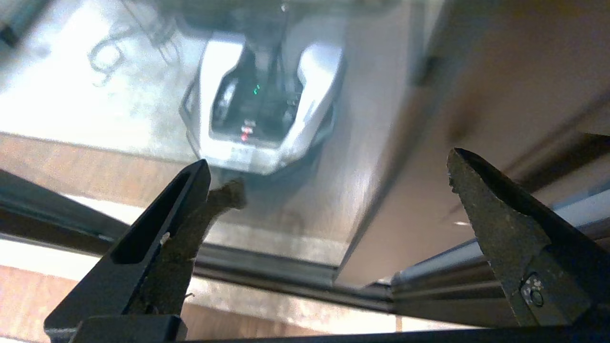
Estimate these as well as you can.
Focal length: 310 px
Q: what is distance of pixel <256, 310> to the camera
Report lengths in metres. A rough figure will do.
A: 1.09 metres
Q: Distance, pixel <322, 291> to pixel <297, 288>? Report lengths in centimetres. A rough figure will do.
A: 9 centimetres
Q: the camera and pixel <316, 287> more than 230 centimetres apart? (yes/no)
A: no
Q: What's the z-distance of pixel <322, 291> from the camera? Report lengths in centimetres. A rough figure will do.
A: 108 centimetres
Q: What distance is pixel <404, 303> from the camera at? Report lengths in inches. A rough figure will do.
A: 36 inches
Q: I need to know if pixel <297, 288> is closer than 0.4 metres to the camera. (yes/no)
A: no
